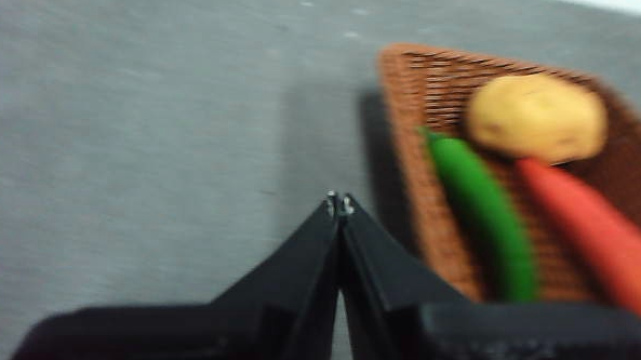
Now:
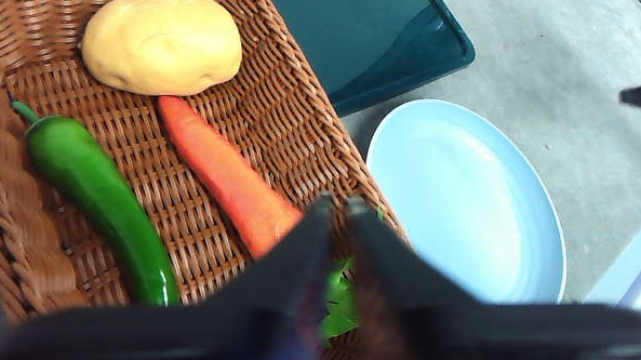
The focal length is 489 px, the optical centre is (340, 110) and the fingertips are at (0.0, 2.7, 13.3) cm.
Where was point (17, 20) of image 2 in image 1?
[424, 90]
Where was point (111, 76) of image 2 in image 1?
[487, 129]
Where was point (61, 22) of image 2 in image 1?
[451, 99]
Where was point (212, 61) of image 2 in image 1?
[577, 122]
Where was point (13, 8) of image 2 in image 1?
[424, 79]
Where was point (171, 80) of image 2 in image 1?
[539, 133]
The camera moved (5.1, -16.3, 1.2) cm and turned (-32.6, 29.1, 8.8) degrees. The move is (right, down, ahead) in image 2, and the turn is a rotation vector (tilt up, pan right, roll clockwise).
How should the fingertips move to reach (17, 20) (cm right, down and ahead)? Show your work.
In image 1: (424, 90)
Lens distortion: small
Corrected for the turn = (424, 90) rotated by (32.6, -29.1, -8.8) degrees = (118, -243)
Disparity in y = -243 − 20 = -263 px
Pixels from centre = -243 − 110 = -353 px
Depth = (focal length × move down − pixels from centre × move ahead) / disparity = (489 × (-16.3) − (-353) × 1.2) / (-263) = (-7970.7 − (-423.6)) / (-263) = -7547.1 / (-263) = 28.7 cm
Right of the camera ≈ -18.8 cm
Down from the camera ≈ -5.3 cm
From the fingertips = (right, down, depth) − fingertips = (-18.8, -5.3, 28.7) − (0.0, 2.7, 13.3) = (-18.8, -8.0, 15.4) cm
Between the fingers? no
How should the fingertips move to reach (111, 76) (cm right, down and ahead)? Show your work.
In image 1: (487, 129)
Lens distortion: small
Corrected for the turn = (487, 129) rotated by (32.6, -29.1, -8.8) degrees = (206, -186)
Disparity in y = -186 − 76 = -262 px
Pixels from centre = -186 − 110 = -296 px
Depth = (focal length × move down − pixels from centre × move ahead) / disparity = (489 × (-16.3) − (-296) × 1.2) / (-262) = (-7970.7 − (-355.2)) / (-262) = -7615.5 / (-262) = 29.1 cm
Right of the camera = (x − centre x) × depth / focal length = (111 − 340) × 29.1 / 489 = -13.6 cm
Down from the camera = (y − centre y) × depth / focal length = (76 − 110) × 29.1 / 489 = -2.0 cm
From the fingertips = (right, down, depth) − fingertips = (-13.6, -2.0, 29.1) − (0.0, 2.7, 13.3) = (-13.6, -4.7, 15.8) cm
Between the fingers? no
